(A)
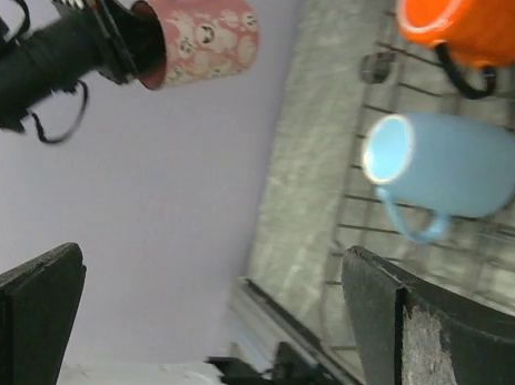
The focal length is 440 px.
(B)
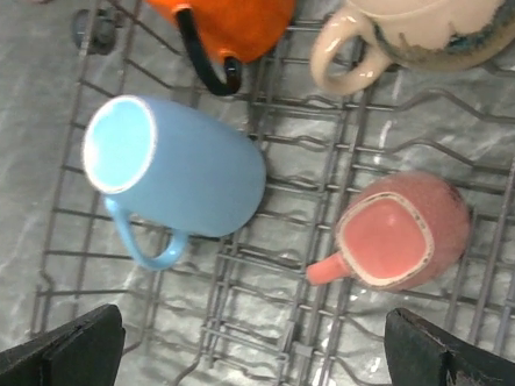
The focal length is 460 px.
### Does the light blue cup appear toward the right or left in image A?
Right

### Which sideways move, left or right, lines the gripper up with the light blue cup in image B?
Left

